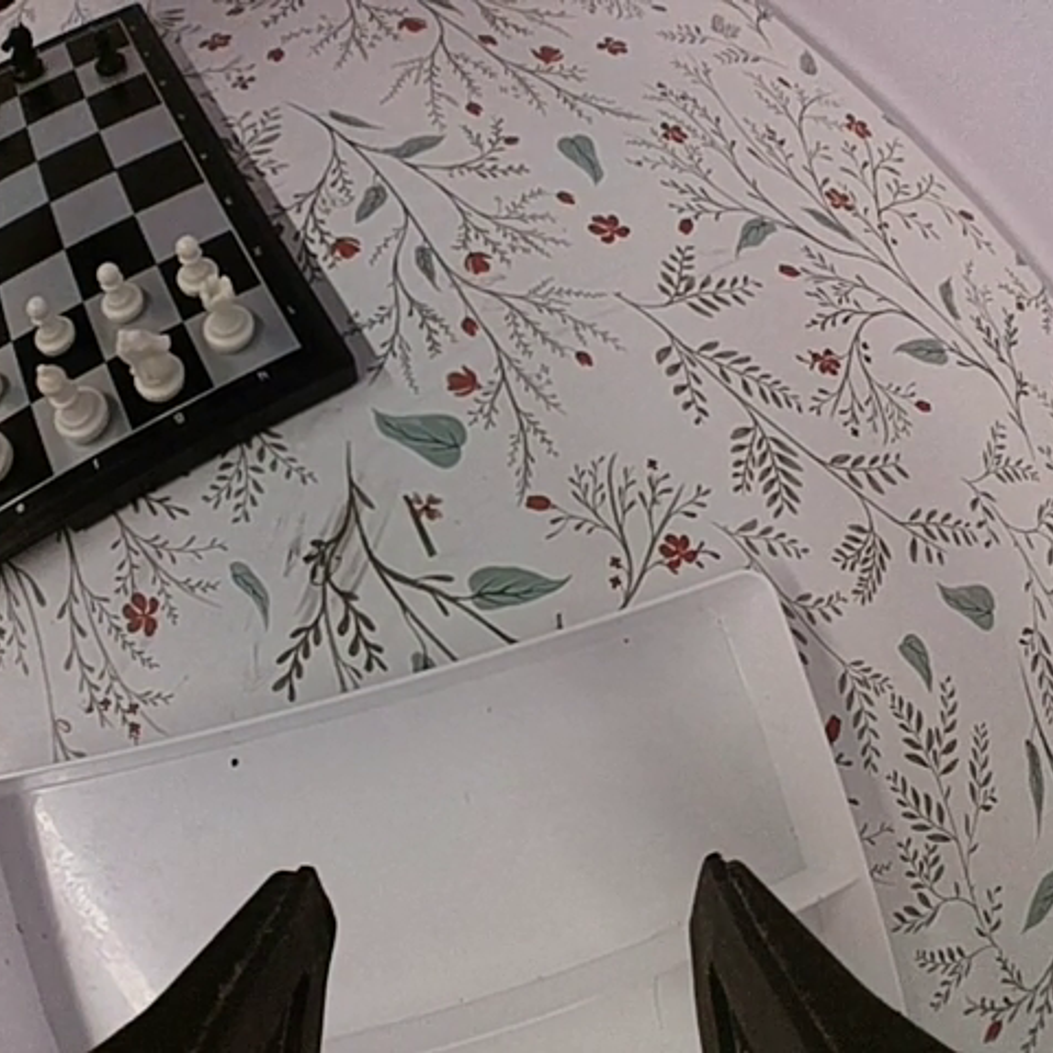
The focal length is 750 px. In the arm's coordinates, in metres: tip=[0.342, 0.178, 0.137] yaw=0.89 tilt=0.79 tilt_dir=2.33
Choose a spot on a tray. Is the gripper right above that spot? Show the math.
Tray: pixel (450, 812)
Going straight down, the gripper lands at: (454, 836)
Error right in the image ≈ -0.001 m
Error up in the image ≈ 0.007 m
Image right, in the arm's axes = (cos(yaw), sin(yaw)) = (cos(0.89), sin(0.89)) = (0.629, 0.777)
Image up, in the arm's axes = (-sin(yaw), cos(yaw)) = (-0.777, 0.629)
Move = error right · image right + error up · image up = -0.001 · (0.629, 0.777) + 0.007 · (-0.777, 0.629) = (-0.006, 0.004) m
New position = tip + move = (0.342, 0.178) + (-0.006, 0.004) = (0.336, 0.182) m
Length of the move = √((-0.006)² + 0.004²) = 0.007 m
Lined up (within 0.02 m)? 0.007 < 0.02, so yes
